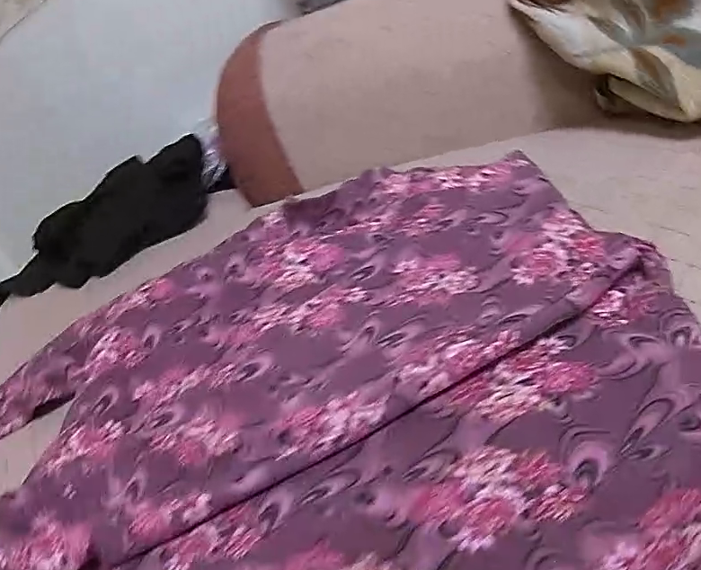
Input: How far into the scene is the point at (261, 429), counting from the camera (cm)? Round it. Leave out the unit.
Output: 30
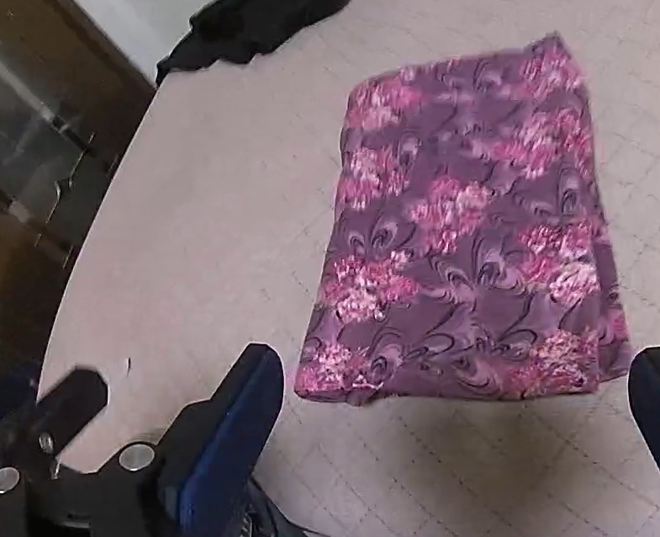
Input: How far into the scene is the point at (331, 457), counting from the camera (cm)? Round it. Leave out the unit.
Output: 38
